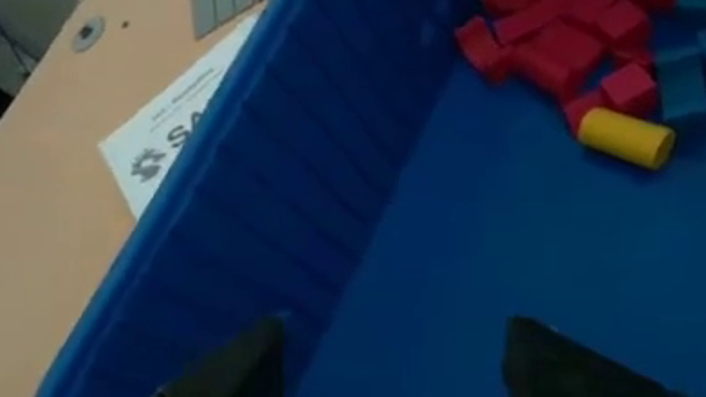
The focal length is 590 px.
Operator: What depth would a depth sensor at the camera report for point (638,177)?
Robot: 17.3 inches.
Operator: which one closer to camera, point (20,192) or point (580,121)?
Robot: Looks like point (580,121).
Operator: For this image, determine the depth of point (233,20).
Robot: Approximately 32.1 inches.
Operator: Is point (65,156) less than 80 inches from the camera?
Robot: yep
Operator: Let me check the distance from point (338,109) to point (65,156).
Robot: 21.0 inches
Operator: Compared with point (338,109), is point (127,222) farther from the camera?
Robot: yep
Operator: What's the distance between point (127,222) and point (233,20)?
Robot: Roughly 12.6 inches in a straight line.
